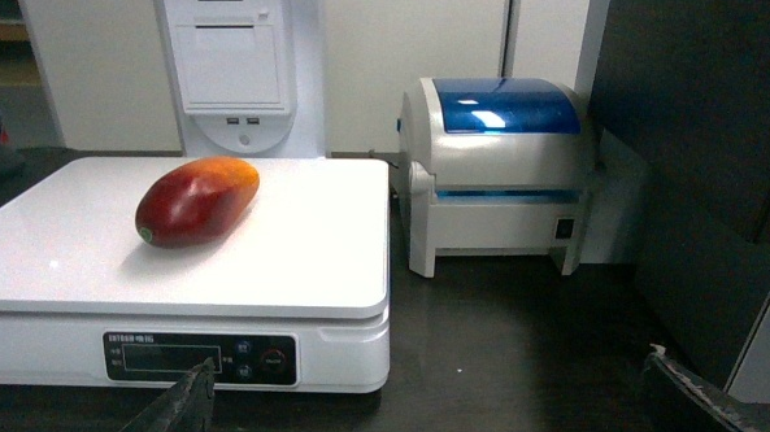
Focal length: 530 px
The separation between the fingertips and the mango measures 31.5 centimetres.
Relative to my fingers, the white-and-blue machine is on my right.
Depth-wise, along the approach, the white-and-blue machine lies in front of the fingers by 38.1 centimetres.
